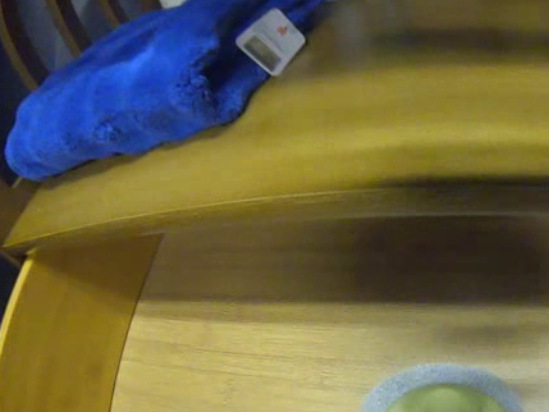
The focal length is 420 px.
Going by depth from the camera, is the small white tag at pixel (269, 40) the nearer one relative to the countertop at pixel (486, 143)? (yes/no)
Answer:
no
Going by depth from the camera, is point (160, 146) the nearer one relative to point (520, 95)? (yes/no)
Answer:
no
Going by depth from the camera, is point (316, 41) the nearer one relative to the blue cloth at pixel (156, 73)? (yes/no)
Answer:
no
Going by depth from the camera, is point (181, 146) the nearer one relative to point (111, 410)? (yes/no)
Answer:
yes
